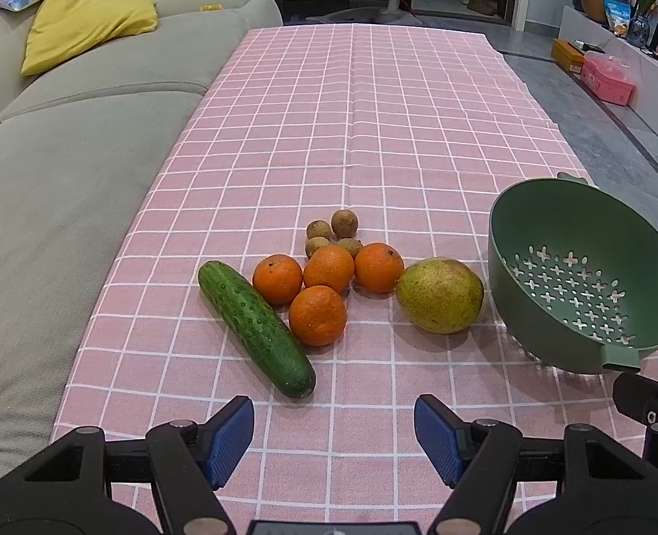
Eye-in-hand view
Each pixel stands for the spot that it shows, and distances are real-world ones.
(1) How far is the spot at pixel <130, 354> away from the spot at pixel <273, 451>? Tell me briefly.
Solution: approx 16.0 cm
(2) The spot at pixel <130, 354> closer than the spot at pixel <30, 15>?
Solution: yes
(3) Distance between the spot at pixel <30, 15> and the spot at pixel <405, 1> please
Answer in a sentence.
Solution: My estimate is 198.0 cm.
